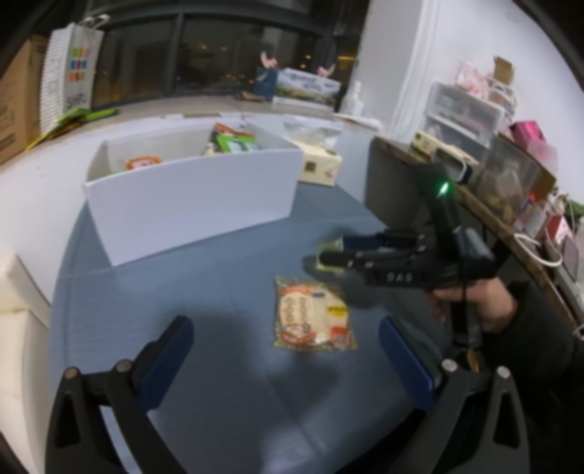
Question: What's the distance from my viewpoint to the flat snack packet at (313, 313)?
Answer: About 222 mm.

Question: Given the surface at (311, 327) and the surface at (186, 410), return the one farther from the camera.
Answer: The surface at (311, 327).

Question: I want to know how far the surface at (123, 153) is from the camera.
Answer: About 292 mm.

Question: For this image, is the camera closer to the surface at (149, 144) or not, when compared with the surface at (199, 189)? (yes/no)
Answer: No.

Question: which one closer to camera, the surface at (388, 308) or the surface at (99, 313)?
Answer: The surface at (99, 313).

